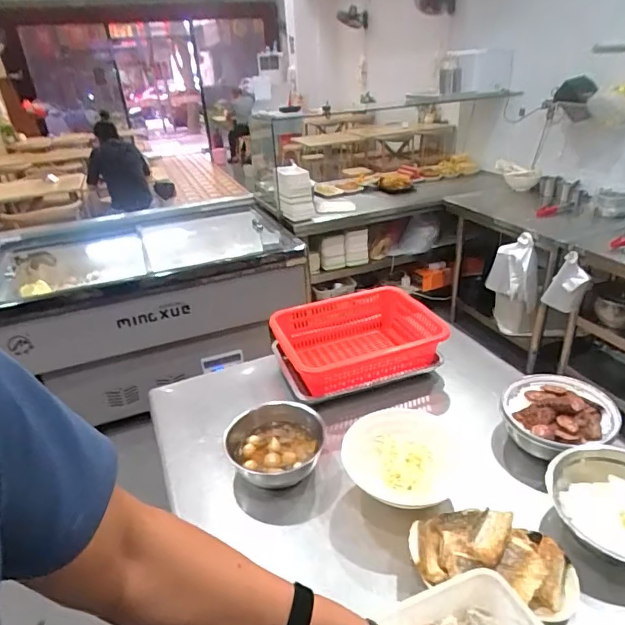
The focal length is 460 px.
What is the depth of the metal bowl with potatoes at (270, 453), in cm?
91.7
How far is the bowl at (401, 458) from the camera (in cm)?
88.4
